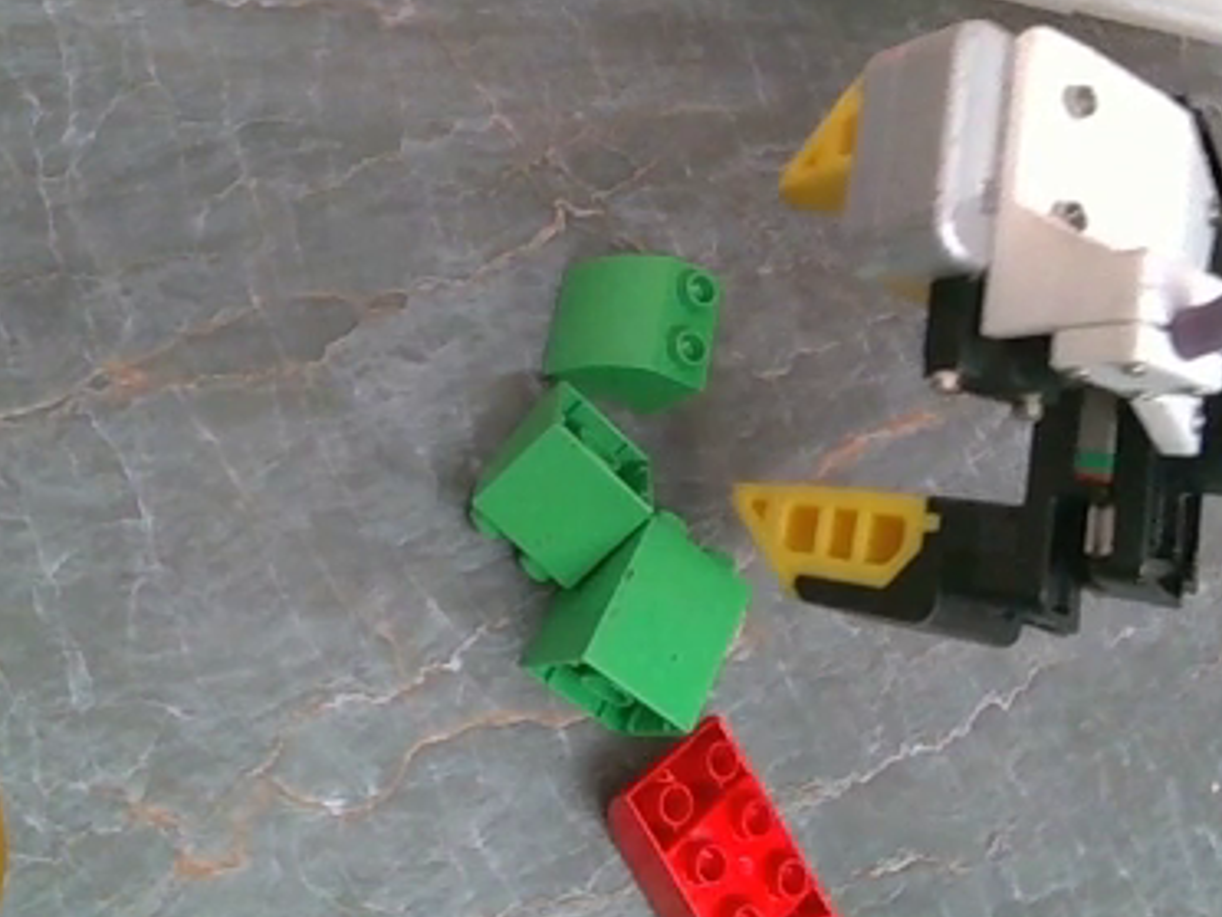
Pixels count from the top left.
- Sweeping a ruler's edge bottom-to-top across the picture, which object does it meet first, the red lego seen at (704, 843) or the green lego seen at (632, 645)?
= the red lego
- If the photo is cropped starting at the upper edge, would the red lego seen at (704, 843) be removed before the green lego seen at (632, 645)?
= no
